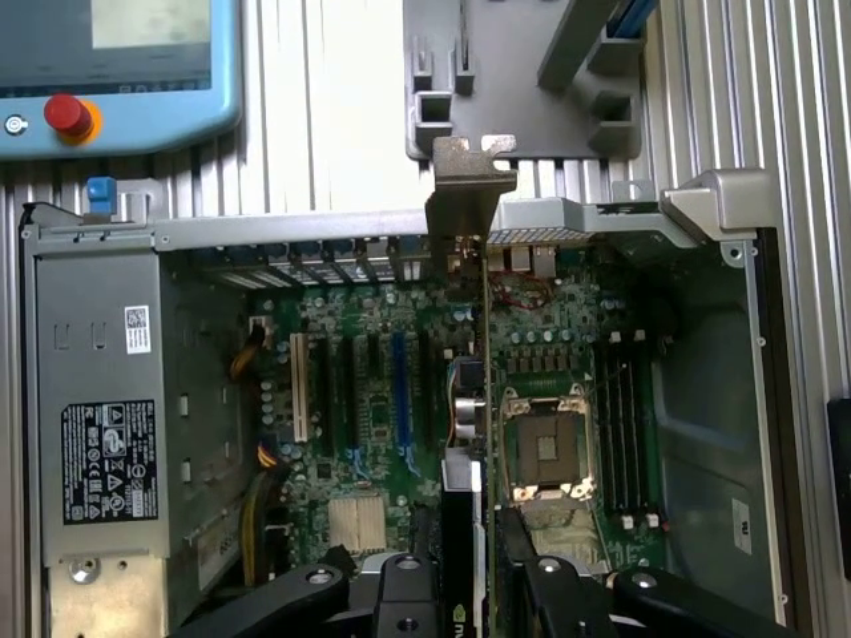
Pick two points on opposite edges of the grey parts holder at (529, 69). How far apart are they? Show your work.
Real span: about 20.7 cm
Edge pixels: (406, 79), (638, 79)
Span in the image = 638 - 406 = 232 px
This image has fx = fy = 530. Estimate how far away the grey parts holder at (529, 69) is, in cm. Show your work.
Distance = focal length * real span / span in the image = 530 * 20.7 / 232 = 47.3 cm
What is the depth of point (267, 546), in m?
0.41
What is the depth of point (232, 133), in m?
0.46
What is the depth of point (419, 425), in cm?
42.6
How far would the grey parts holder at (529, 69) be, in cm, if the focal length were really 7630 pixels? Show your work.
Distance = focal length * real span / span in the image = 7630 * 20.7 / 232 = 680.8 cm
